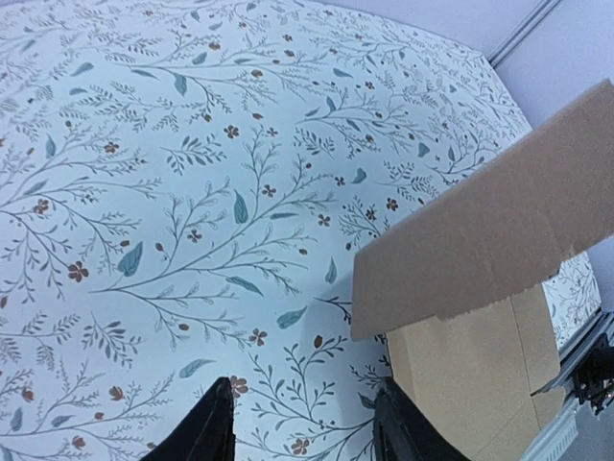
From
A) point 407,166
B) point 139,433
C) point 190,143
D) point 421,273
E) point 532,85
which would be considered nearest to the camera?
point 421,273

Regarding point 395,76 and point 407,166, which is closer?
point 407,166

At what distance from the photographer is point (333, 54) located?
45.5cm

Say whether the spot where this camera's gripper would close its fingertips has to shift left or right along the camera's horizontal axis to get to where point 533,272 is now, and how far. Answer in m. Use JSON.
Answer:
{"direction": "right", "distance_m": 0.089}

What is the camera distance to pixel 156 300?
9.68 inches

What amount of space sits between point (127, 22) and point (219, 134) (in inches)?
9.68

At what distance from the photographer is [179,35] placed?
370mm

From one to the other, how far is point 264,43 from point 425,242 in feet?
1.27

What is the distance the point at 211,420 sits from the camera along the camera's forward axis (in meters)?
0.07

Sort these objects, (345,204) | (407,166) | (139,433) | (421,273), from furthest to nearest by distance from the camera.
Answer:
(407,166) → (345,204) → (139,433) → (421,273)

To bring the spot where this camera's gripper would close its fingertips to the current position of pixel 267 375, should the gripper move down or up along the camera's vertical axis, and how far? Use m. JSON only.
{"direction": "down", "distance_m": 0.072}

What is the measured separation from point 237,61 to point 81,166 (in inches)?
9.17

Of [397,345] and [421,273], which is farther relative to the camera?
[397,345]

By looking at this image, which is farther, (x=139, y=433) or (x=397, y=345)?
(x=397, y=345)

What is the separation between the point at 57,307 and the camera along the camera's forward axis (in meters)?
0.21

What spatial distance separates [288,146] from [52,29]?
387 mm

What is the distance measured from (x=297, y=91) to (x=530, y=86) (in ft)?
2.28

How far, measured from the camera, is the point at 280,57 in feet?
1.35

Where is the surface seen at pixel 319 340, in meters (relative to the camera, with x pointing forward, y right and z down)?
(0.280, 0.014, 0.103)

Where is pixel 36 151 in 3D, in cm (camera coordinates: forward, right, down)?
(24.9, -27.0, -7.5)

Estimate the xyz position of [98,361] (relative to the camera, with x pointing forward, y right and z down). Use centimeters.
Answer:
(20.8, -16.3, 10.8)

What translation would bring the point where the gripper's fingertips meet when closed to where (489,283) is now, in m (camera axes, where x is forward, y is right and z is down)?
(0.028, 0.078, -0.028)

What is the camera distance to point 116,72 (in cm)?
31.5

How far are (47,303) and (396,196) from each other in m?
0.38

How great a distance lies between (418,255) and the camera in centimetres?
16.1

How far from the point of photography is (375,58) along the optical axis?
19.36 inches

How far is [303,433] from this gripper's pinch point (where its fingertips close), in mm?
193
